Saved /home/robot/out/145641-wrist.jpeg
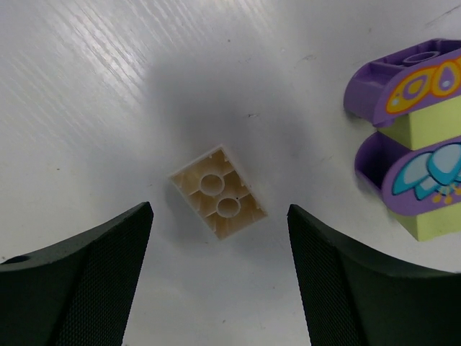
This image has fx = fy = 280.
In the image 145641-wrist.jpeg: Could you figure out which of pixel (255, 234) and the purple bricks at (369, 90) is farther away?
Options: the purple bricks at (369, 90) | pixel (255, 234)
pixel (255, 234)

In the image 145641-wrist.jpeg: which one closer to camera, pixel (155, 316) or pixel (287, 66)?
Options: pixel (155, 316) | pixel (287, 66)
pixel (287, 66)

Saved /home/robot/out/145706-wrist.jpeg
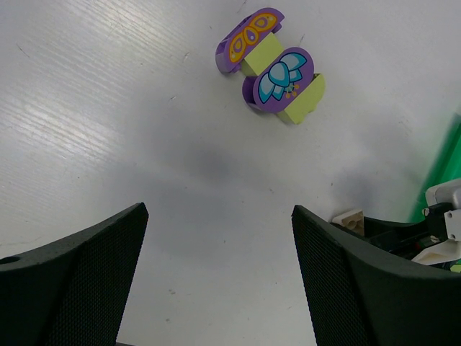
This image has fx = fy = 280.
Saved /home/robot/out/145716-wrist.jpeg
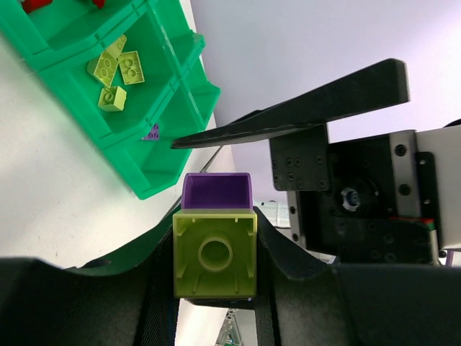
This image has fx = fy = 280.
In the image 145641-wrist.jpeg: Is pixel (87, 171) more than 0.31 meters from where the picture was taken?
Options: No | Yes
No

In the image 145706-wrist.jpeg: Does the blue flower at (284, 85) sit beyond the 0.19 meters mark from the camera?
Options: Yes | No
Yes

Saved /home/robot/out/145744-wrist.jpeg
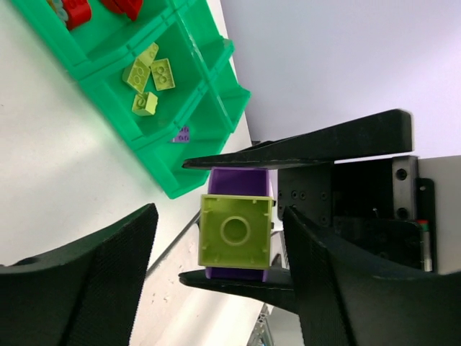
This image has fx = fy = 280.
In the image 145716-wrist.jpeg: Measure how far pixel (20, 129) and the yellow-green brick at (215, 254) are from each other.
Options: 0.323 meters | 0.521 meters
0.323 meters

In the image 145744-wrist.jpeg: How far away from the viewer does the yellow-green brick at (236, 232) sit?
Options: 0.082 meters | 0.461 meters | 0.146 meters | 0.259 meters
0.146 meters

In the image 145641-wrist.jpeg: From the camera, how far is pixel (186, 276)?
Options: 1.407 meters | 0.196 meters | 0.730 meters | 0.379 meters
0.196 meters

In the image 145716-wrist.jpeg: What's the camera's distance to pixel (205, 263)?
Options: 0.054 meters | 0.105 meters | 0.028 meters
0.105 meters

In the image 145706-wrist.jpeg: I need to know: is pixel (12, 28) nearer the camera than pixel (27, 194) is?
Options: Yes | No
Yes

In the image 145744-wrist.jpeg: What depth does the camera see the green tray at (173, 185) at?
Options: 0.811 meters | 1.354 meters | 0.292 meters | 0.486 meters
0.486 meters

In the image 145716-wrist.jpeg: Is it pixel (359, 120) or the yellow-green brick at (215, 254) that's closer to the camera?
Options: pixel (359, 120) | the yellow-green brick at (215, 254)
the yellow-green brick at (215, 254)

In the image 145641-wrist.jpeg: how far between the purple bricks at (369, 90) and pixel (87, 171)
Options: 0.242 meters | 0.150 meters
0.150 meters

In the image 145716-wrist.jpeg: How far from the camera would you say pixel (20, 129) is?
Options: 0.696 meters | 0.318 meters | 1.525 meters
0.318 meters

